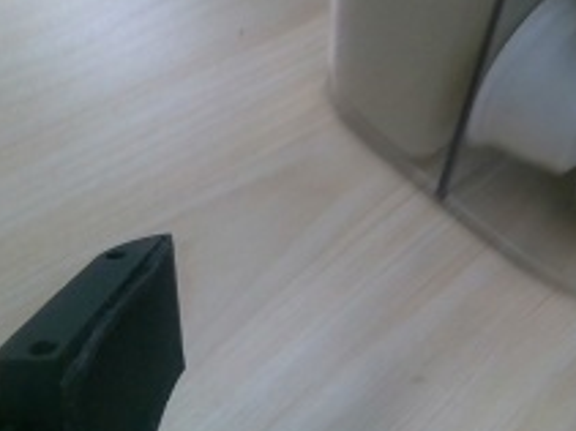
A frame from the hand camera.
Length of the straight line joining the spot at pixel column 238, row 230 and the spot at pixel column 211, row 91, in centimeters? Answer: Roughly 6.9 centimeters
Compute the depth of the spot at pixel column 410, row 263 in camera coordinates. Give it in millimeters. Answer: Roughly 195 millimeters
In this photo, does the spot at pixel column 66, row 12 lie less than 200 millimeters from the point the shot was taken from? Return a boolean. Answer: False
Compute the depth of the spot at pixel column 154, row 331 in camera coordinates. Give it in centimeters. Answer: Roughly 8.9 centimeters
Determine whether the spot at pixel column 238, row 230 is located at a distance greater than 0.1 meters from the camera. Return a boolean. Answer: True
